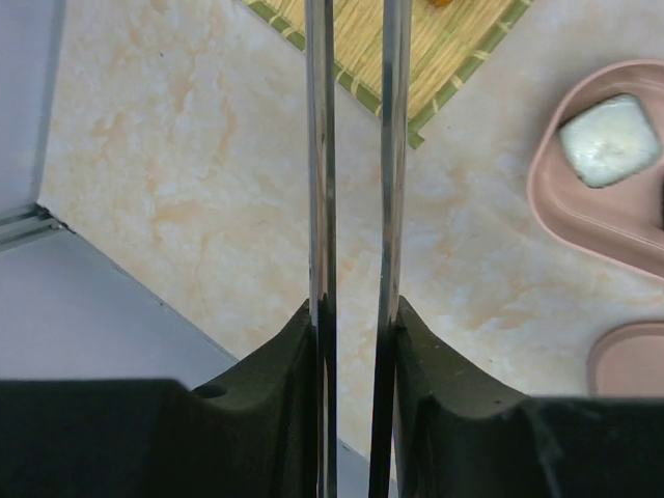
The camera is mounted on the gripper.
### Quick one: the spot at pixel (x=555, y=173) or the spot at pixel (x=407, y=353), which is farther out from the camera?
the spot at pixel (x=555, y=173)

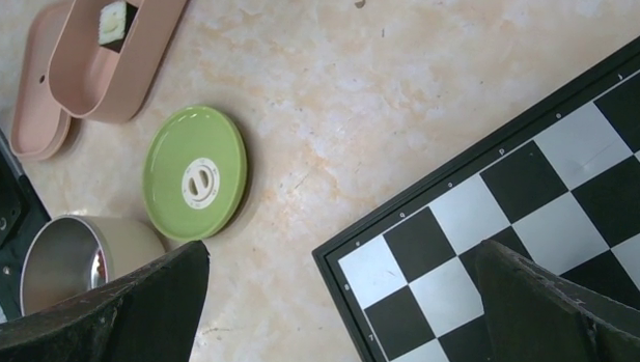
### Quick one: the spot at pixel (x=21, y=7) or the spot at pixel (x=452, y=216), which is farther out from the camera?
the spot at pixel (x=21, y=7)

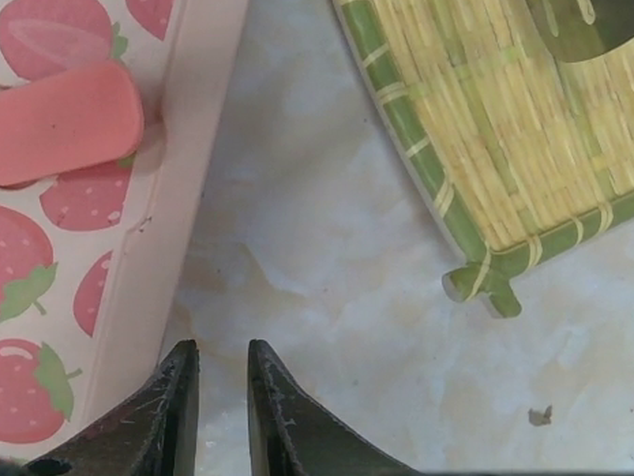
### Quick one: the spot at pixel (x=32, y=244) or the spot at pixel (x=371, y=229), which is farther out from the camera?
the spot at pixel (x=371, y=229)

